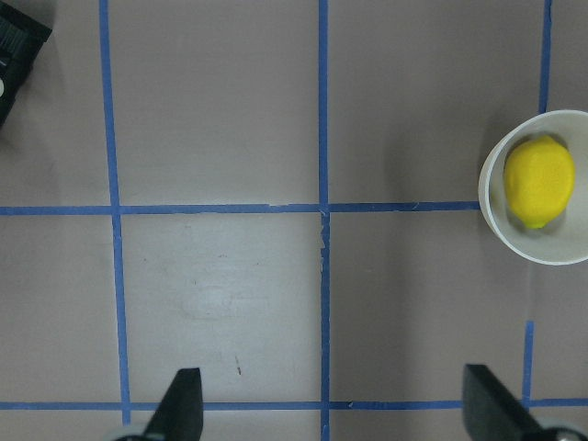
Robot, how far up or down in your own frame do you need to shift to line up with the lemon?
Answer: 7.7 cm up
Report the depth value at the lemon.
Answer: 42.8 cm
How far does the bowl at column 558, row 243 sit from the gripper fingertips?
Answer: 41.5 cm
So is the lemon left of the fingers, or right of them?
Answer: Right
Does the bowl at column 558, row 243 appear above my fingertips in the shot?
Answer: Yes
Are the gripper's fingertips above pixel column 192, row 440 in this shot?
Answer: Yes
